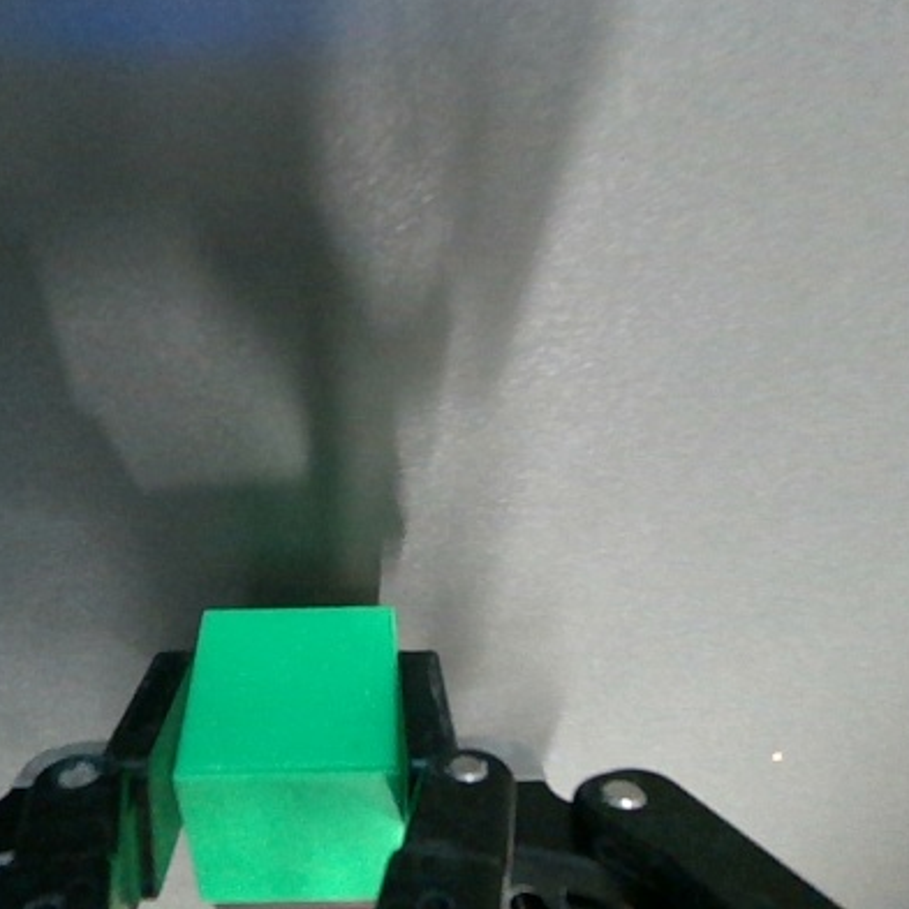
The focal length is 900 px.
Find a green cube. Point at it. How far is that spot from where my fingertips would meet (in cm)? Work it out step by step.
Where the fingertips would meet: at (297, 742), depth ≈ 16.4 cm
Green cube: at (292, 773), depth ≈ 12.9 cm
Ahead = object depth − fingertip depth = 12.9 − 16.4 = -3.5 cm
Right of the fingertips ≈ 0.1 cm
Down from the fingertips ≈ -0.9 cm
Distance = √(ahead² + right² + down²) = √((-3.5)² + 0.1² + (-0.9)²) = 3.6 cm
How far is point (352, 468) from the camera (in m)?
0.151
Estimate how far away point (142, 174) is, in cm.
11.7
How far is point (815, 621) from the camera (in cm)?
18.4
